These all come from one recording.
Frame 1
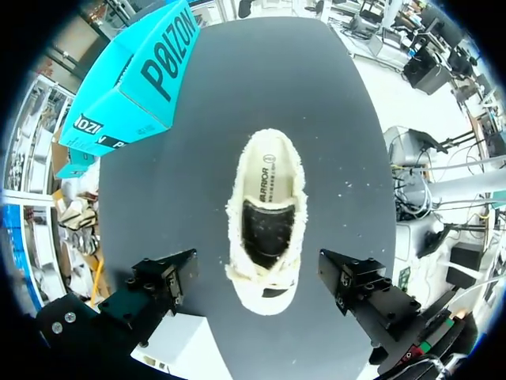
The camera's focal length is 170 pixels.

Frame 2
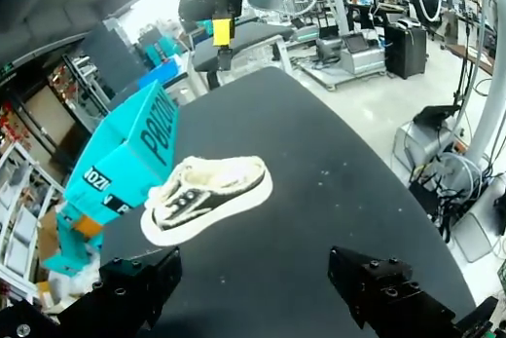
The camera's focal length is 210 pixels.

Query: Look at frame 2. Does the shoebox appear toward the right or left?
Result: left
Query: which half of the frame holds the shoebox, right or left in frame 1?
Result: left
